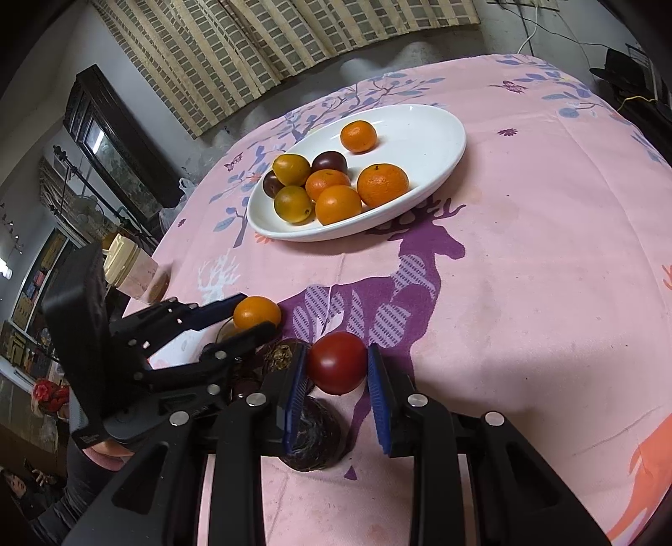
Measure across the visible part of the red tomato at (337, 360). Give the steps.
True size ≈ 3.1 cm
Edge pixels: (336, 395), (338, 331)
Size in the image = √((338 - 336)² + (395 - 331)²) = 64 px
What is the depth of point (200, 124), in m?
1.005
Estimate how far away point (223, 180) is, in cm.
50.8
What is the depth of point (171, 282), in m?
0.368
